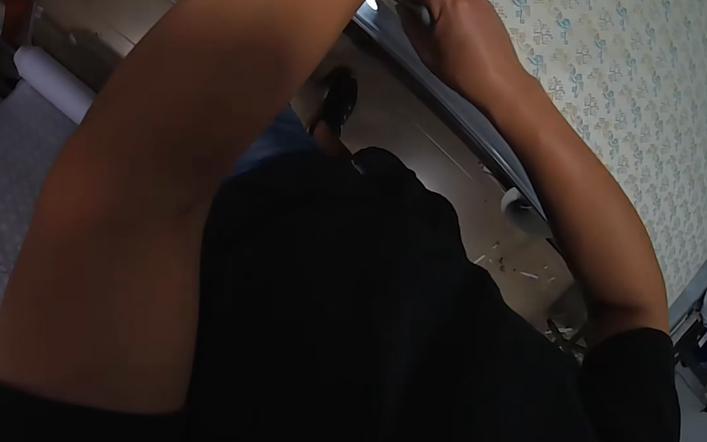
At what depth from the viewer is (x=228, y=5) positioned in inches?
5.91

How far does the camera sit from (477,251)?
163.0 cm

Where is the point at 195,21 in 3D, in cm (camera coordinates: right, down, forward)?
(-6.6, -8.4, 14.5)

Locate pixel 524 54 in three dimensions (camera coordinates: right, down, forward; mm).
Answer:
(203, -181, 401)

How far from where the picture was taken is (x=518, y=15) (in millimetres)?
379

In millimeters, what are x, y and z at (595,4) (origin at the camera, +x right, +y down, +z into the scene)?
(316, -249, 379)

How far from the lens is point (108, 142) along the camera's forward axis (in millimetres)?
125

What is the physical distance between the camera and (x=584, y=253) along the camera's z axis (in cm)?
30.7

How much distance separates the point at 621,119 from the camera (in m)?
0.46

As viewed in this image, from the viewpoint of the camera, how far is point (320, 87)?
4.031 ft

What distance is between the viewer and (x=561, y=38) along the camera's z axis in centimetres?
39.6

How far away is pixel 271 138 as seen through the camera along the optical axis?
23.61 inches
